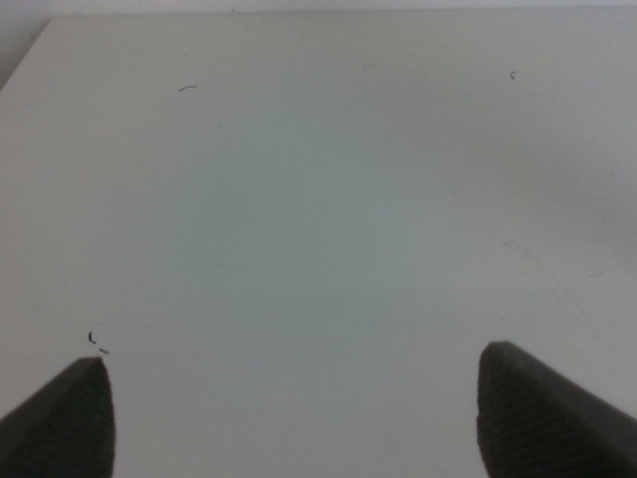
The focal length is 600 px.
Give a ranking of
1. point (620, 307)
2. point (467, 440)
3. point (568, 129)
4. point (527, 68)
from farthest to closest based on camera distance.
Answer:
point (527, 68)
point (568, 129)
point (620, 307)
point (467, 440)

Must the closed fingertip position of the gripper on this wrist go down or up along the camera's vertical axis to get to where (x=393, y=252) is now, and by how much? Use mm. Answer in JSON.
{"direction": "up", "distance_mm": 24}

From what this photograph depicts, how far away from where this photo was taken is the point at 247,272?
0.990 feet

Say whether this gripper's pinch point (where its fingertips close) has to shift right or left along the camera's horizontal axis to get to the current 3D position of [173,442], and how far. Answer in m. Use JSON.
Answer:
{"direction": "left", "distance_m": 0.052}

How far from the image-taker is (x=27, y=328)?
26.9 cm

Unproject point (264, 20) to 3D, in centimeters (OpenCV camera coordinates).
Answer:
(-5.1, -20.6, 56.7)

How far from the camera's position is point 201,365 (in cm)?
25.7

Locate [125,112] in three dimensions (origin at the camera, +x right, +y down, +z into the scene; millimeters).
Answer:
(-139, -91, 425)

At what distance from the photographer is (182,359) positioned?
0.849 ft

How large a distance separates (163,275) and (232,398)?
0.084 meters

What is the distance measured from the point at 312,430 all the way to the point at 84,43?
430 millimetres

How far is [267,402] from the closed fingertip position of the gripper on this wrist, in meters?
0.130

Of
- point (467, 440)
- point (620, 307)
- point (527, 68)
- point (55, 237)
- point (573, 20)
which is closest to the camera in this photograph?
point (467, 440)

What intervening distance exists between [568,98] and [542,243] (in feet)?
0.578

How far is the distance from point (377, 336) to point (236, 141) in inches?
7.29

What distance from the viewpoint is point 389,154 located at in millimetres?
389

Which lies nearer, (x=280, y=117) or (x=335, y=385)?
(x=335, y=385)

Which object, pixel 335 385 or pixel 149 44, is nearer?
pixel 335 385

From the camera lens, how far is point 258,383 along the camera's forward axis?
0.822 feet

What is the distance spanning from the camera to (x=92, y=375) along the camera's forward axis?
10.5 centimetres

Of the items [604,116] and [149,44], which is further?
[149,44]

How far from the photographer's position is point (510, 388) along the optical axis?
106 mm

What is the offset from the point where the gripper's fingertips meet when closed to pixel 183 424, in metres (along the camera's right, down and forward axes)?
(-0.050, 0.042, 0.115)

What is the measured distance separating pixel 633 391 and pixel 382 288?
112mm

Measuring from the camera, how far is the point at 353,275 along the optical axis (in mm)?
303

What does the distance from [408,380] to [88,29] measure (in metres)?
0.456

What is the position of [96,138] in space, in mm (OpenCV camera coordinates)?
(-150, -68, 397)
